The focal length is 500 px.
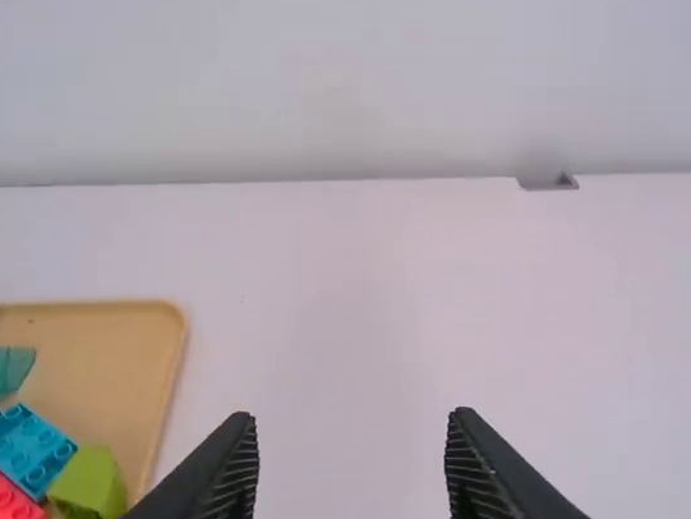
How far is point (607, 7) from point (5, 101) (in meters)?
0.617

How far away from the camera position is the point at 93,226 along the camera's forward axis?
0.490 metres

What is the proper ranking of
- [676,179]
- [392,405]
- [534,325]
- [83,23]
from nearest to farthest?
[392,405] → [534,325] → [83,23] → [676,179]

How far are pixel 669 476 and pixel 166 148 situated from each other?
1.761 feet

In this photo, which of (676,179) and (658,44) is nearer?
(658,44)

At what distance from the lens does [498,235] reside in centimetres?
47.9

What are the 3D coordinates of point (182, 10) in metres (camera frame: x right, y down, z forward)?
(-0.155, -0.236, 0.470)

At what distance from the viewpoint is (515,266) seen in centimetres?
44.2

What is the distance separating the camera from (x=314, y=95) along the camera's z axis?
52.4 centimetres

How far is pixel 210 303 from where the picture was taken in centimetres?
40.8

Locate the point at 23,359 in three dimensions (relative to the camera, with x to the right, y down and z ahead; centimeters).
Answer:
(-22.6, 7.0, 35.2)

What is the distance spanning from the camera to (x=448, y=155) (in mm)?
573

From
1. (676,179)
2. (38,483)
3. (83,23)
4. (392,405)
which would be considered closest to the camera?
(38,483)

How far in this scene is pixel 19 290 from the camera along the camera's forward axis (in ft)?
1.376

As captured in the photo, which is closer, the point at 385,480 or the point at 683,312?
the point at 385,480

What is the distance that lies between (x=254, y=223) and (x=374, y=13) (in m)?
0.234

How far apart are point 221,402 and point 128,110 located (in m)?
0.350

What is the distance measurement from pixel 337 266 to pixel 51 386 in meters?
0.233

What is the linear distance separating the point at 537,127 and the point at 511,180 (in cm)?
6.7

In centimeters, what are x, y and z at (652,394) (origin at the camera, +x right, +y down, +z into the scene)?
(21.2, 9.3, 33.9)

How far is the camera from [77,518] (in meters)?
0.265

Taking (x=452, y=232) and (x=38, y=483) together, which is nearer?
(x=38, y=483)

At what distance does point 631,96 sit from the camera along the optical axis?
1.756 ft
